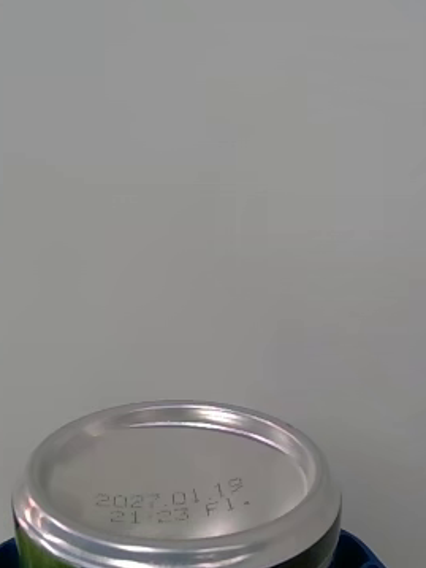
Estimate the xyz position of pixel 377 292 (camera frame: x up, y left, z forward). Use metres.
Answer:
(-0.003, -0.051, 0.197)

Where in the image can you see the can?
[181,516]

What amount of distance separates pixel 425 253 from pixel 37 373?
0.608ft

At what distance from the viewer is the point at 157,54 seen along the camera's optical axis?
0.199 m

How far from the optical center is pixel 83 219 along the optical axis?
9.39 inches

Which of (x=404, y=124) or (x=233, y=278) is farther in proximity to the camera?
(x=233, y=278)

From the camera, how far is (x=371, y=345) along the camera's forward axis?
0.205 meters

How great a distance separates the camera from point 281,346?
22.2 cm

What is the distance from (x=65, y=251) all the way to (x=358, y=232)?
4.63 inches

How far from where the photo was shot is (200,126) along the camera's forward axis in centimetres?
20.2

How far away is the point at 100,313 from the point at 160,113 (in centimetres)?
8.8

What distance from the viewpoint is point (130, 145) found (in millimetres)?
216

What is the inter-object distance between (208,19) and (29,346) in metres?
0.166

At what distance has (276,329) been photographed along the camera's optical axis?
0.718 ft

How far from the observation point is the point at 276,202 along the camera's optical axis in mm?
200

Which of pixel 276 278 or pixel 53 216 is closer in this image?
pixel 276 278

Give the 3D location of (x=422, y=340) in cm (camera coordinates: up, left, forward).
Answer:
(-1.8, -6.5, 19.6)

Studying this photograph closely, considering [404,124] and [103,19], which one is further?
[103,19]
